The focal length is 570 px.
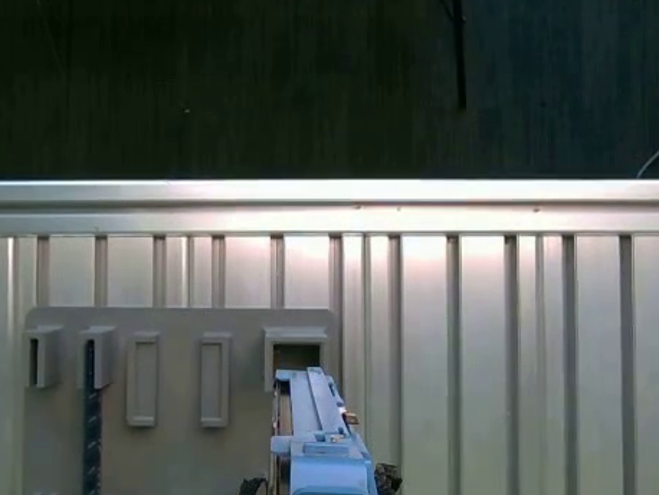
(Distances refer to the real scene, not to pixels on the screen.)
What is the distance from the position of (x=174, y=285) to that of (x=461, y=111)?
1.009 metres

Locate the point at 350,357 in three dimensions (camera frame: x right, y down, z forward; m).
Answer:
(0.013, 0.074, 0.383)

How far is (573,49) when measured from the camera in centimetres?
128.9

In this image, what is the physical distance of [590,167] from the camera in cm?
127.3

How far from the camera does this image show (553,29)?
4.225 feet

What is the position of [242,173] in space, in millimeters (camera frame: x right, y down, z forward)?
(-186, -156, 1200)

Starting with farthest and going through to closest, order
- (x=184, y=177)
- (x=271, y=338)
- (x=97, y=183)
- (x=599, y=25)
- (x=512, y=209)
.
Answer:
(x=599, y=25), (x=184, y=177), (x=512, y=209), (x=97, y=183), (x=271, y=338)

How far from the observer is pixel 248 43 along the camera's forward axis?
1219mm

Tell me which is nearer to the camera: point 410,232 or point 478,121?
point 410,232

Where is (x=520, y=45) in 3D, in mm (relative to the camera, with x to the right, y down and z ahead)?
(410, -438, 1277)

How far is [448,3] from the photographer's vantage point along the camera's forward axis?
119.0 cm

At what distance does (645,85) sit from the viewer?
1300 mm

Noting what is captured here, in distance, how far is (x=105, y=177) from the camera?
1.178 meters

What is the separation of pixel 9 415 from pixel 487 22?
4.020 feet

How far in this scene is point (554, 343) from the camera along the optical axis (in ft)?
1.301

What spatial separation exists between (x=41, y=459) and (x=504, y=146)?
1121 millimetres

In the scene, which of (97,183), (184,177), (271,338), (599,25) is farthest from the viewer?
(599,25)

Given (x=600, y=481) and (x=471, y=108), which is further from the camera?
(x=471, y=108)

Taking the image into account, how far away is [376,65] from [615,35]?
20.94 inches

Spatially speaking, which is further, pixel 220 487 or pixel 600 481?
pixel 600 481

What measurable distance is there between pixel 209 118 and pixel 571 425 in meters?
0.991

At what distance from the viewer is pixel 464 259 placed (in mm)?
395

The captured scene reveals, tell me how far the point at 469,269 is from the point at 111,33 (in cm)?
108.7
